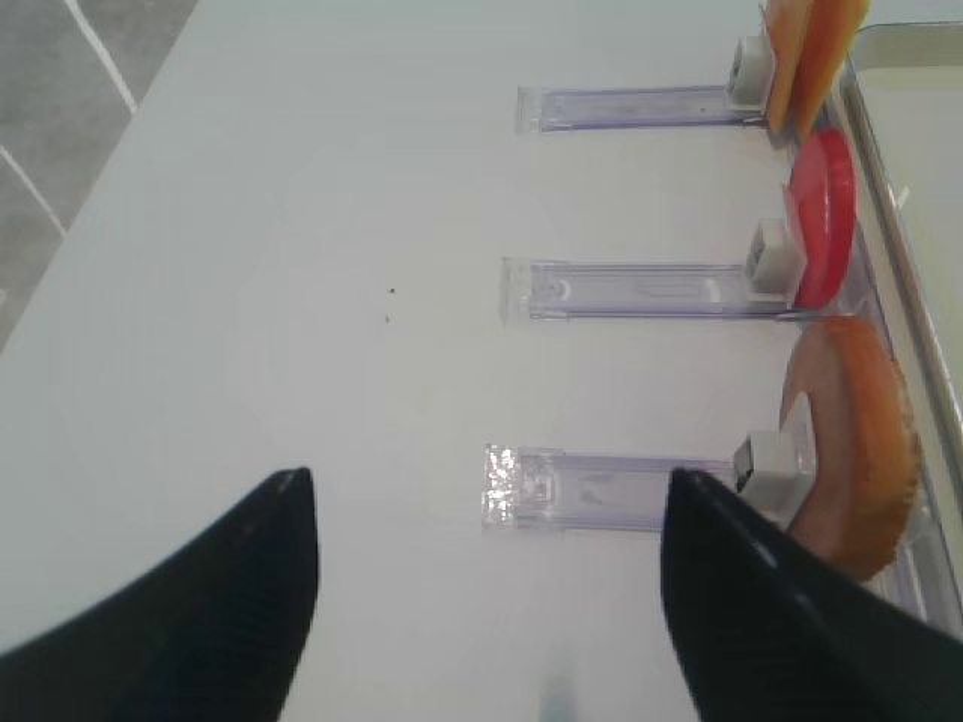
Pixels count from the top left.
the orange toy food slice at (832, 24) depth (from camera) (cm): 37.5
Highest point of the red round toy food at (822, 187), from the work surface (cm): 8.0
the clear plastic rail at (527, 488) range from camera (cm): 33.4
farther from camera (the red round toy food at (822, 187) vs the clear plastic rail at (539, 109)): clear plastic rail
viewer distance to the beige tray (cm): 46.0
